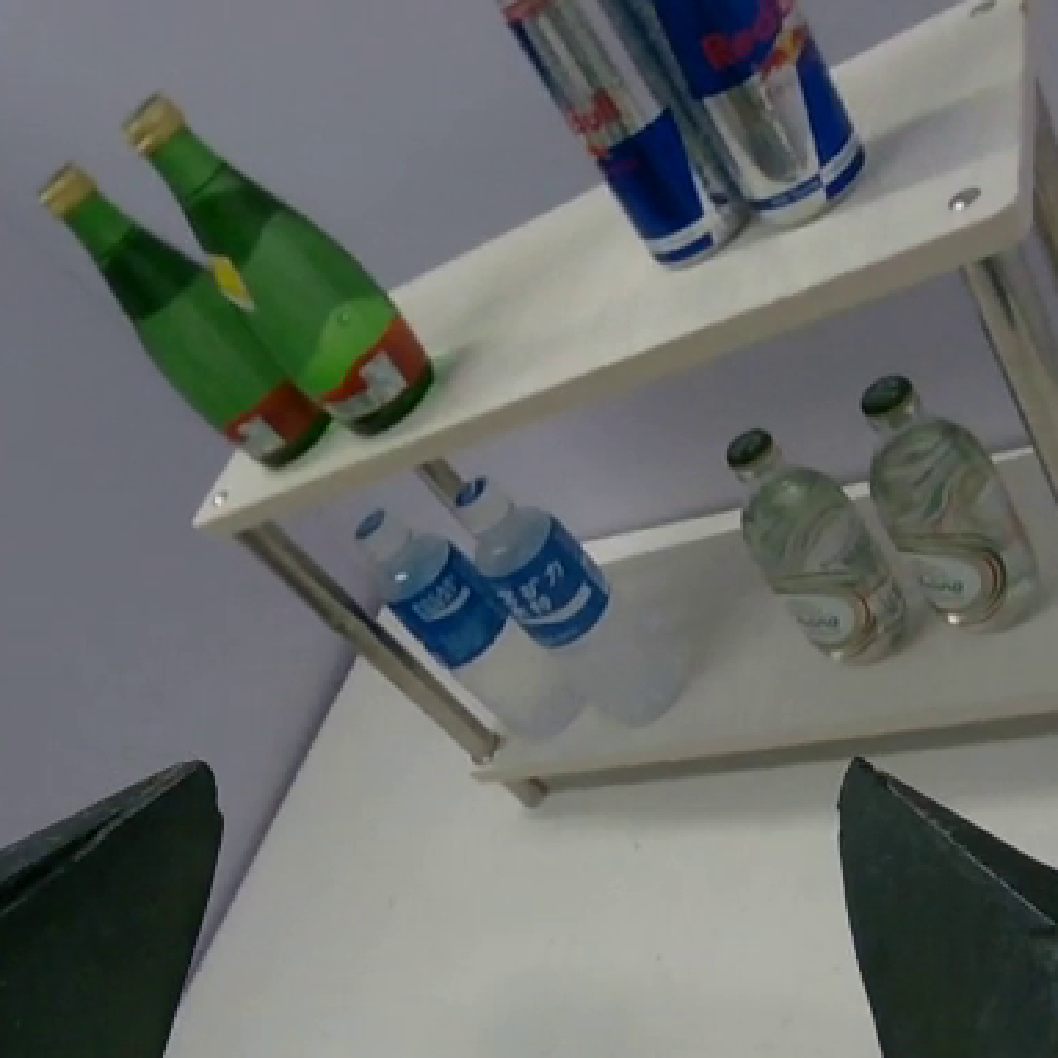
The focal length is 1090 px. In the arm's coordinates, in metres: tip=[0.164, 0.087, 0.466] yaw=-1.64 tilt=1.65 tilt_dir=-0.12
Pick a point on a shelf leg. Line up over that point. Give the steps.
Shelf leg: at (1001, 288)
Spot straight below the gripper: below the image
Error right in the image ≈ 0.102 m
Error up in the image ≈ 0.303 m
Image right, in the arm's axes = (cos(yaw), sin(yaw)) = (cos(-1.64), sin(-1.64)) = (-0.069, -0.998)
Image up, in the arm's axes = (-sin(yaw), cos(yaw)) = (0.998, -0.069)
Move = error right × image right + error up × image up = 0.102 × (-0.069, -0.998) + 0.303 × (0.998, -0.069) = (0.295, -0.123) m
Target = tip + move = (0.164, 0.087) + (0.295, -0.123) = (0.459, -0.036) m
Distance to move = √(0.295² + (-0.123)²) = 0.320 m
Lined up before moving (within 0.02 m)? 0.320 ≥ 0.02, so no
